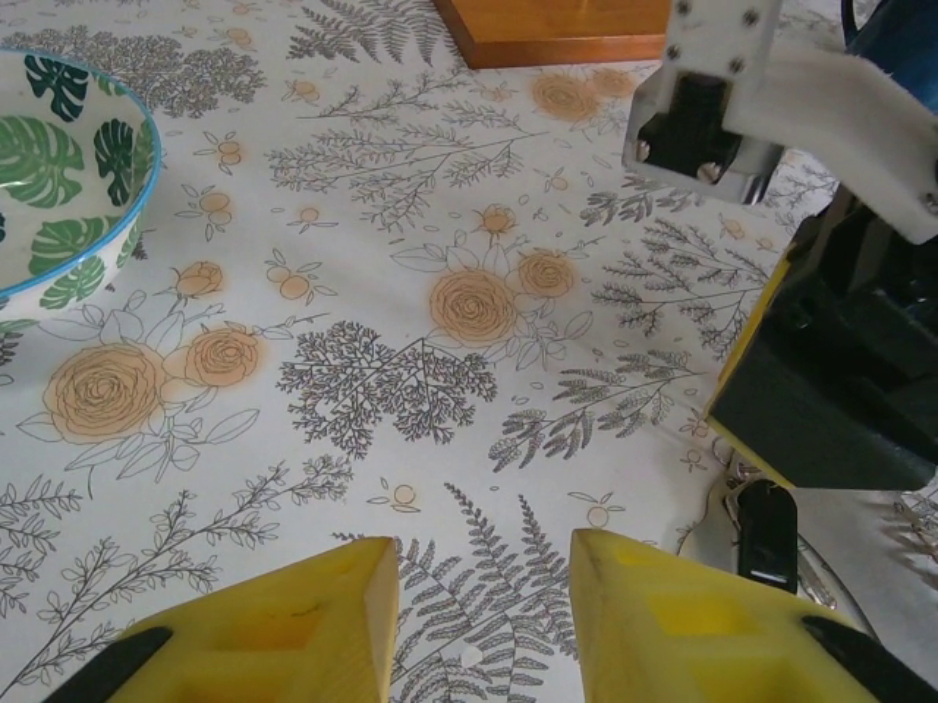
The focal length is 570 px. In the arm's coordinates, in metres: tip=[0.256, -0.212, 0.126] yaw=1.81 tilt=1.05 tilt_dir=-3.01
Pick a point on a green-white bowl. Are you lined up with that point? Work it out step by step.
Green-white bowl: at (79, 139)
Going straight down, the gripper lands at: (421, 643)
Error right in the image ≈ -0.150 m
Error up in the image ≈ 0.177 m
Image right, in the arm's axes = (cos(yaw), sin(yaw)) = (cos(1.81), sin(1.81)) = (-0.237, 0.972)
Image up, in the arm's axes = (-sin(yaw), cos(yaw)) = (-0.972, -0.237)
Move = error right * image right + error up * image up = -0.150 * (-0.237, 0.972) + 0.177 * (-0.972, -0.237) = (-0.136, -0.188) m
New position = tip + move = (0.256, -0.212) + (-0.136, -0.188) = (0.120, -0.400) m
Length of the move = sqrt((-0.136)^2 + (-0.188)^2) = 0.232 m
Lined up (within 0.02 m)? 0.232 >= 0.02, so no
